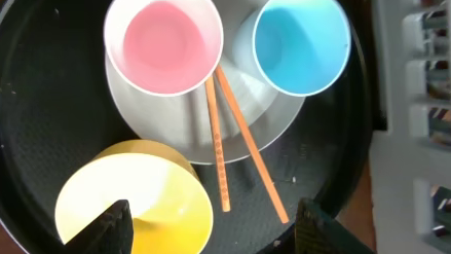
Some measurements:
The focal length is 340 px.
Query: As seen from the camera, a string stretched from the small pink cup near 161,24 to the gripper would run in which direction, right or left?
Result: right
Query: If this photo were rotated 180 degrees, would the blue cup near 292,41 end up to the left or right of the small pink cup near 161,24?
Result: left
